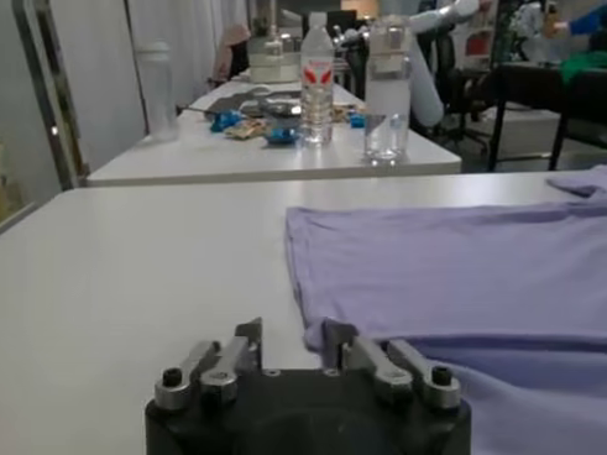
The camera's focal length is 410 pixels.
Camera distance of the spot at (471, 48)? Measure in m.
About 4.841m
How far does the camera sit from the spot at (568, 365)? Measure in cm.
About 24.1cm
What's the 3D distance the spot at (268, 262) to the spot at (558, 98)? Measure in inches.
About 102.8in
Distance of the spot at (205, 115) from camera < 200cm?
Yes
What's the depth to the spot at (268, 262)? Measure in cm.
About 36.2cm
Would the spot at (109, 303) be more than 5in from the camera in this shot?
Yes
